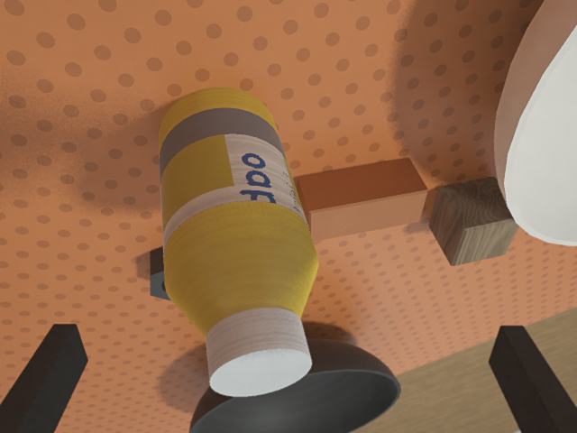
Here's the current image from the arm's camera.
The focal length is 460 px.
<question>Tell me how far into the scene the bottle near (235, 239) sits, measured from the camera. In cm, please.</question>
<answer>From where the picture was taken, the bottle near (235, 239) is about 13.5 centimeters away.</answer>
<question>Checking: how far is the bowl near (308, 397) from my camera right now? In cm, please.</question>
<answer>The bowl near (308, 397) has a depth from the camera of 43.1 centimeters.</answer>
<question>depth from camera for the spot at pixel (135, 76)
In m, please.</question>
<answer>The spot at pixel (135, 76) has a depth from the camera of 0.176 meters.</answer>
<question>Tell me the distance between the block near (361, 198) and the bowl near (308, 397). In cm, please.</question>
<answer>The bowl near (308, 397) lies at a distance from the block near (361, 198) of about 27.6 centimeters.</answer>
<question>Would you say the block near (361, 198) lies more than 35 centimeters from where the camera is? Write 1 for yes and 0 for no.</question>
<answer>0</answer>
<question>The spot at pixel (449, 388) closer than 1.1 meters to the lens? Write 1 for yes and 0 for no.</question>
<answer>0</answer>
